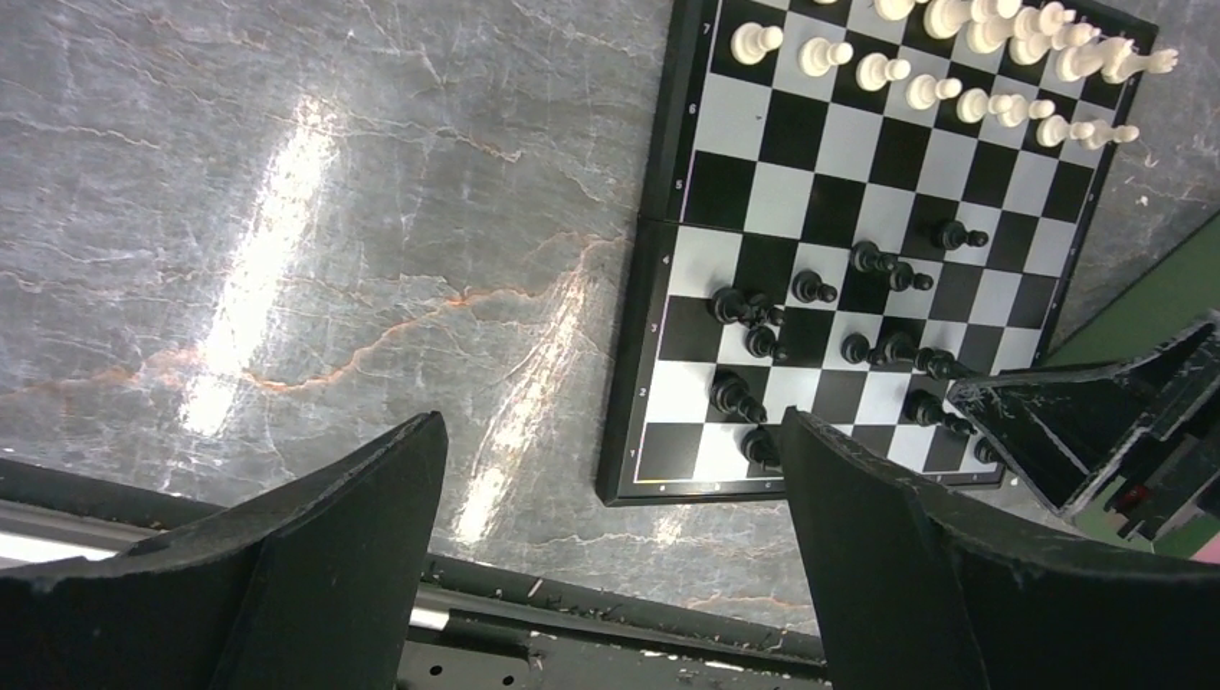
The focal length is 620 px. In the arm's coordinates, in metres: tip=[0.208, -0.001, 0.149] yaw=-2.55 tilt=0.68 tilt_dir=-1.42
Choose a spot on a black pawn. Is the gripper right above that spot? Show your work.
Black pawn: pixel (810, 291)
Where the gripper would land: (509, 305)
Gap right in the picture: about 0.144 m
Gap up in the picture: about 0.002 m
Picture right, in the arm's axes = (cos(yaw), sin(yaw)) = (cos(-2.55), sin(-2.55)) = (-0.830, -0.558)
Picture up, in the arm's axes = (-sin(yaw), cos(yaw)) = (0.558, -0.830)
Move = gap right * picture right + gap up * picture up = 0.144 * (-0.830, -0.558) + 0.002 * (0.558, -0.830) = (-0.118, -0.082) m
New position = tip + move = (0.208, -0.001) + (-0.118, -0.082) = (0.090, -0.083) m
Length of the move = sqrt((-0.118)^2 + (-0.082)^2) = 0.144 m
Lined up (within 0.02 m)? 0.144 >= 0.02, so no
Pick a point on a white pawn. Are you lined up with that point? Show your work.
White pawn: pixel (756, 39)
Where the gripper would land: (509, 305)
Gap right in the picture: about 0.105 m
Gap up in the picture: about 0.113 m
Picture right, in the arm's axes = (cos(yaw), sin(yaw)) = (cos(-2.55), sin(-2.55)) = (-0.830, -0.558)
Picture up, in the arm's axes = (-sin(yaw), cos(yaw)) = (0.558, -0.830)
Move = gap right * picture right + gap up * picture up = 0.105 * (-0.830, -0.558) + 0.113 * (0.558, -0.830) = (-0.024, -0.152) m
New position = tip + move = (0.208, -0.001) + (-0.024, -0.152) = (0.184, -0.153) m
Length of the move = sqrt((-0.024)^2 + (-0.152)^2) = 0.154 m
Lined up (within 0.02 m)? 0.154 >= 0.02, so no
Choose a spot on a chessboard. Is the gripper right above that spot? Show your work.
Chessboard: pixel (802, 168)
Where the gripper would land: (509, 305)
Gap right in the picture: about 0.137 m
Gap up in the picture: about 0.060 m
Picture right, in the arm's axes = (cos(yaw), sin(yaw)) = (cos(-2.55), sin(-2.55)) = (-0.830, -0.558)
Picture up, in the arm's axes = (-sin(yaw), cos(yaw)) = (0.558, -0.830)
Move = gap right * picture right + gap up * picture up = 0.137 * (-0.830, -0.558) + 0.060 * (0.558, -0.830) = (-0.080, -0.126) m
New position = tip + move = (0.208, -0.001) + (-0.080, -0.126) = (0.128, -0.127) m
Length of the move = sqrt((-0.080)^2 + (-0.126)^2) = 0.149 m
Lined up (within 0.02 m)? 0.149 >= 0.02, so no
